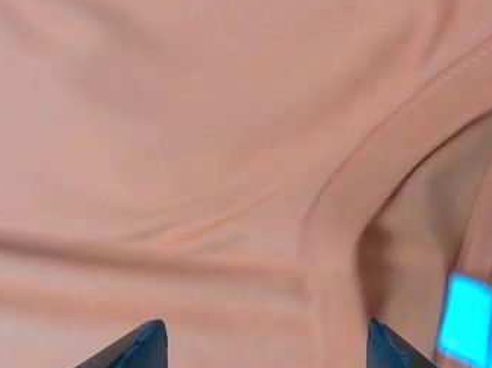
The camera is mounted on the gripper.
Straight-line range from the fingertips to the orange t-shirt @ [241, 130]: 0.094 meters.
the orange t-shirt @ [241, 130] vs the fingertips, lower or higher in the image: Higher.
